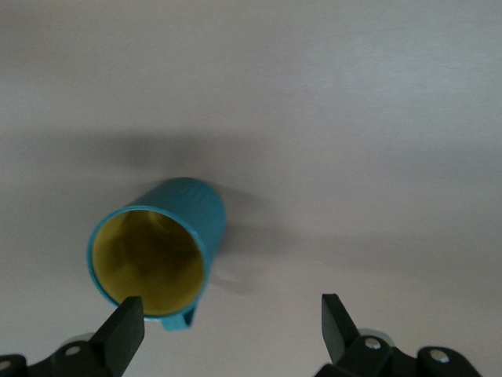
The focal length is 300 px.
- Would the tool's pointing direction hit within 0.05 meters of the cup? Answer in JSON.
- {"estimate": false}
- If the gripper moves 0.071 meters in the direction it points, is it still short of the cup, or not? Answer in JSON.
- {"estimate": true}
